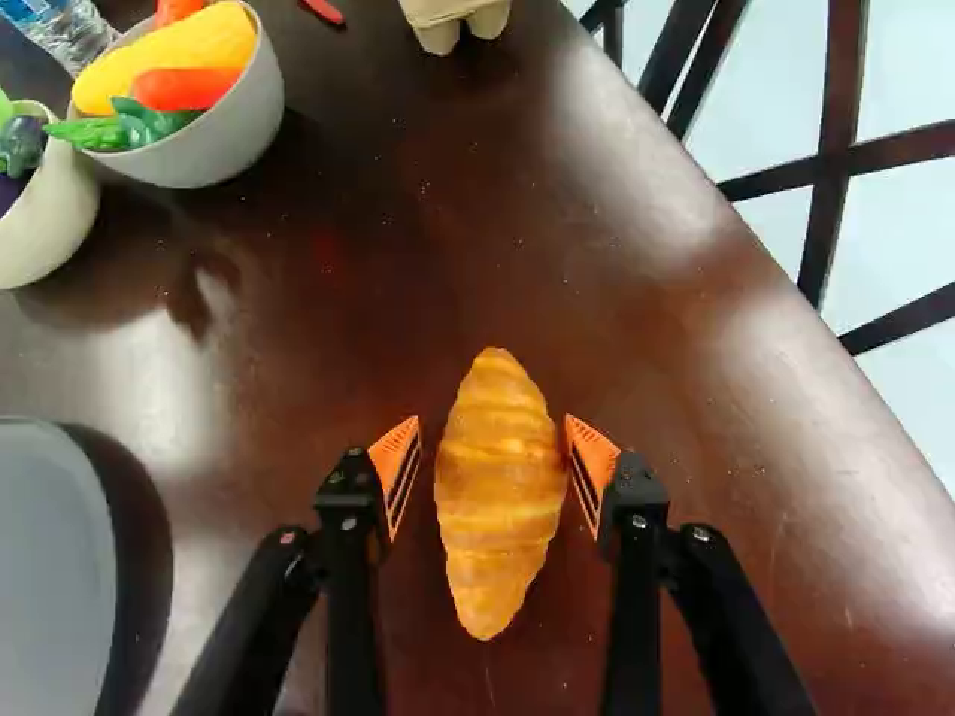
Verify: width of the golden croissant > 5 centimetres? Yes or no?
Yes
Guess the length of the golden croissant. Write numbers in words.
Fourteen centimetres
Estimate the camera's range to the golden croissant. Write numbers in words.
Sixteen centimetres
